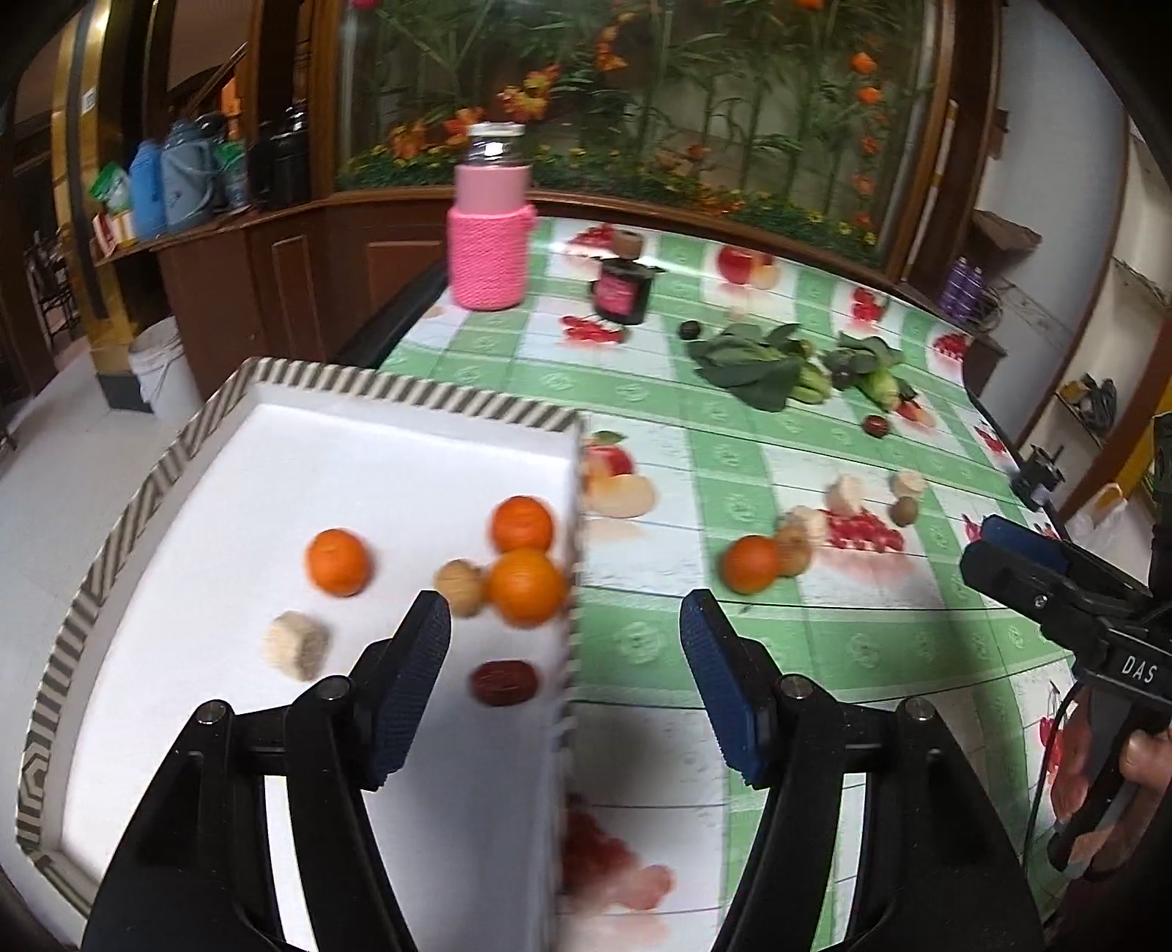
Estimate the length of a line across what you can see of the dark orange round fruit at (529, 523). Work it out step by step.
Physical size: about 2.9 cm
Edge pixels: (490, 524), (553, 523)
Apparent size = sqrt((553 - 490)^2 + (524 - 523)^2) = 63 px
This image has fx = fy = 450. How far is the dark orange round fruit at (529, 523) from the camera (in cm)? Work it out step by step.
Depth = focal length * physical size / apparent size = 450 * 2.9 / 63 = 20.7 cm
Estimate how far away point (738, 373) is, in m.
0.360
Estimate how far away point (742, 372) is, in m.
0.359
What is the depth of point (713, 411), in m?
0.339
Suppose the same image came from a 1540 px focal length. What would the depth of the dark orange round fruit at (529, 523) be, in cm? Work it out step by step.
Depth = focal length * physical size / apparent size = 1540 * 2.9 / 63 = 70.9 cm
